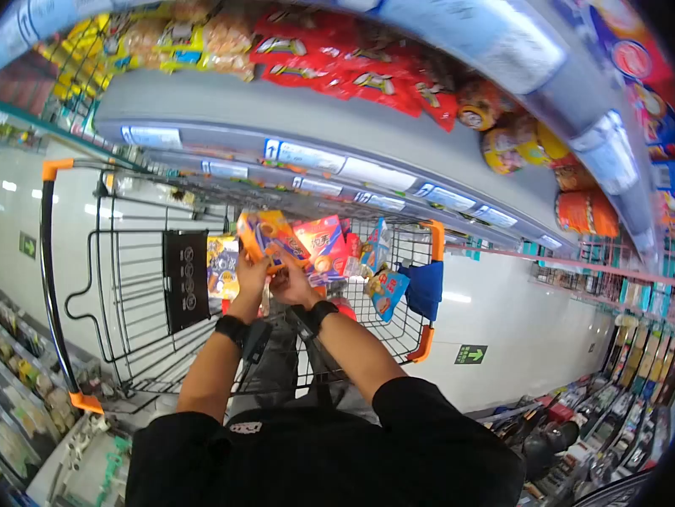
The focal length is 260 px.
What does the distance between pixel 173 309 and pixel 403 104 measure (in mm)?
591

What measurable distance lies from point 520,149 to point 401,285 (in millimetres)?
430

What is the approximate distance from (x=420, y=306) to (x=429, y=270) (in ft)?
0.295

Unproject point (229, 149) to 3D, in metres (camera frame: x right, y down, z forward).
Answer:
(-0.142, -0.140, 0.306)

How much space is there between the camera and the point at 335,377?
60.2 cm

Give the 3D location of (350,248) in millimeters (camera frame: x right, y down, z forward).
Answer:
(32, -12, 648)

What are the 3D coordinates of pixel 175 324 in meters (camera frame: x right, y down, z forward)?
(-0.370, 0.165, 0.499)

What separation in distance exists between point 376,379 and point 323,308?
17.1cm

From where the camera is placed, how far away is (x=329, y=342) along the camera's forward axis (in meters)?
0.436

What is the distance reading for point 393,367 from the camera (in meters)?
0.362

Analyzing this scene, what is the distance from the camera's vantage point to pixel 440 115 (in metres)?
0.289

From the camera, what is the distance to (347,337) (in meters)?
0.429

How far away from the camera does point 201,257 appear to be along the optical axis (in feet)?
1.962

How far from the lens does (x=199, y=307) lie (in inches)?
23.07

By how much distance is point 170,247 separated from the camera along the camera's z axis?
483 millimetres

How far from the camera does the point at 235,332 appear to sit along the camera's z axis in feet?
1.252
